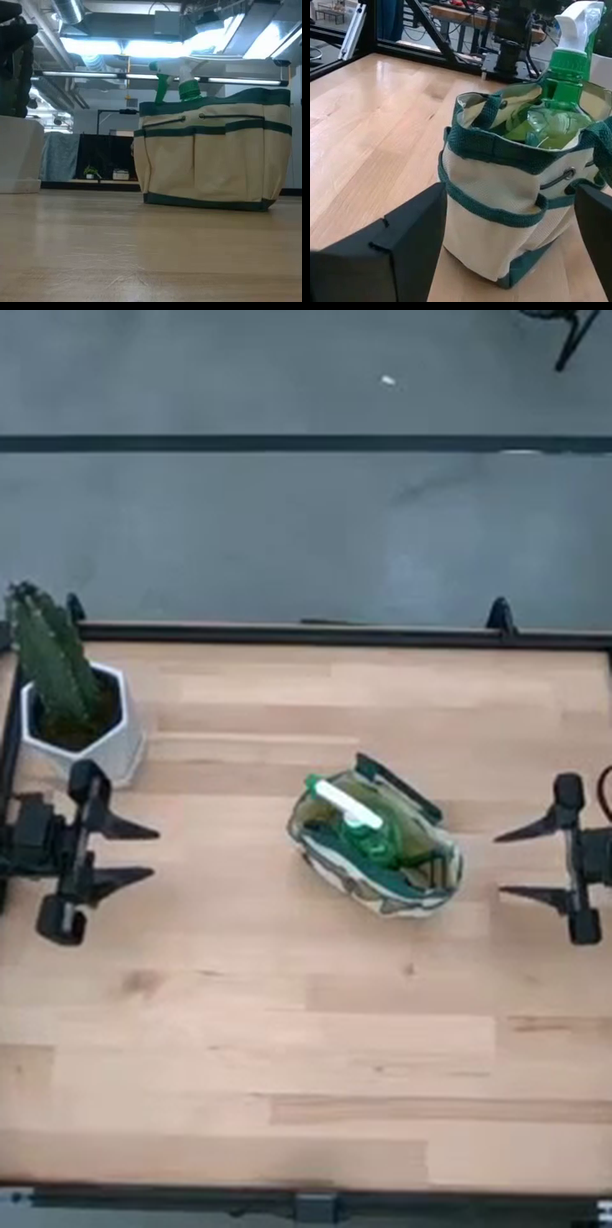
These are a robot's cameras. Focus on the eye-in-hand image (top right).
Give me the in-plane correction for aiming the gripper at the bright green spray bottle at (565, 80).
right 4.7 centimetres; up 3.3 centimetres
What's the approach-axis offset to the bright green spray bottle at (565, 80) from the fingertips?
11.2 centimetres
